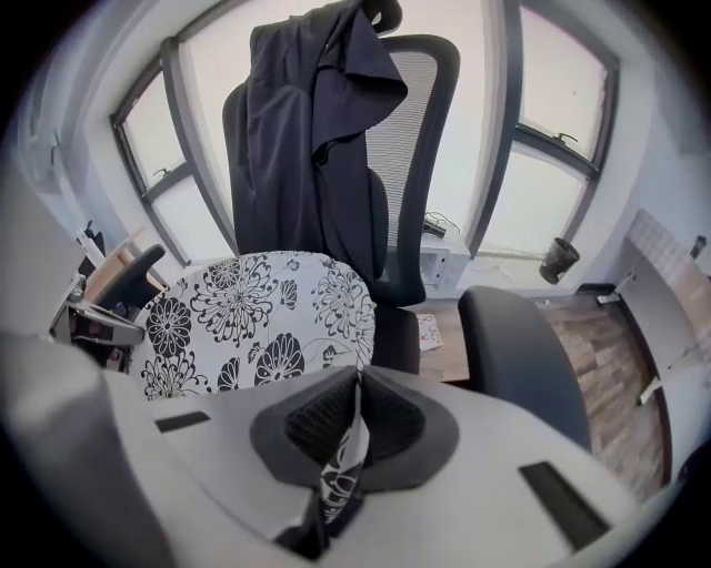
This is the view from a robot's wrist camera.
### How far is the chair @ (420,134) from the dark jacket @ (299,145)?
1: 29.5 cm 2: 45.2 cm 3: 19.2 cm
3

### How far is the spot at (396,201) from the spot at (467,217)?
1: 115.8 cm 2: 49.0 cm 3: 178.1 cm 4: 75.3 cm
4

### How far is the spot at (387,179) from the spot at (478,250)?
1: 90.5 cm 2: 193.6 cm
1

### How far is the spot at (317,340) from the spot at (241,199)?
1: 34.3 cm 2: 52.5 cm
1

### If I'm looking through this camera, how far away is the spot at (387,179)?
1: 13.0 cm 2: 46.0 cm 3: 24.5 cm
3

